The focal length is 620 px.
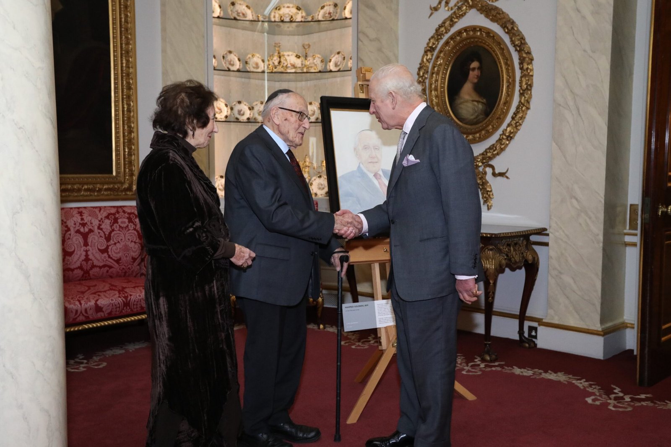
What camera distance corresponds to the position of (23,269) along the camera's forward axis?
70.7 inches

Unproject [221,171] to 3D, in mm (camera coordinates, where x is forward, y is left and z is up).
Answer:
(5902, 1092, 499)

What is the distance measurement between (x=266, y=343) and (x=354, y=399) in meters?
1.09

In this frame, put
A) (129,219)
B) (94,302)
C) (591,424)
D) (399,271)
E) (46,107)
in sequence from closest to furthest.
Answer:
(46,107), (399,271), (591,424), (94,302), (129,219)

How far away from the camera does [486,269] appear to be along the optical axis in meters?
4.46

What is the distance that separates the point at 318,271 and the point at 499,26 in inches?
119

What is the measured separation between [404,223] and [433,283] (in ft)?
0.94

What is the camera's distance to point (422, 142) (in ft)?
8.57

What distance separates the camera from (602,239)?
4492 millimetres

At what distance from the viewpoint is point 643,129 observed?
4090 mm

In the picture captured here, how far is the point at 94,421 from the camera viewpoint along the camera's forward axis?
3.35 meters

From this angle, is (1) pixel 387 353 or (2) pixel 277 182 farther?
(1) pixel 387 353

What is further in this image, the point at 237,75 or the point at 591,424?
the point at 237,75

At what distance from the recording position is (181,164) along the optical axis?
95.4 inches

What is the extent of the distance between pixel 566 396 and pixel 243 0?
4.54 m

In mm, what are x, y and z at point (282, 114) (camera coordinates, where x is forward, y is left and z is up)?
(2943, 254, 522)

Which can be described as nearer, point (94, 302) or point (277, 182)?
point (277, 182)

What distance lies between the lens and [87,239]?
5.11 meters

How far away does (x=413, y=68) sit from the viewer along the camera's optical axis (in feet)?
18.7

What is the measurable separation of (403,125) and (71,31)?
3665mm

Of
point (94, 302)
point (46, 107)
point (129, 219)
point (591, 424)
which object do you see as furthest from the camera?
point (129, 219)

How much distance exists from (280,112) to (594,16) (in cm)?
278

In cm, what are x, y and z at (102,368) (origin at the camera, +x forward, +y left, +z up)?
(432, 163, -102)
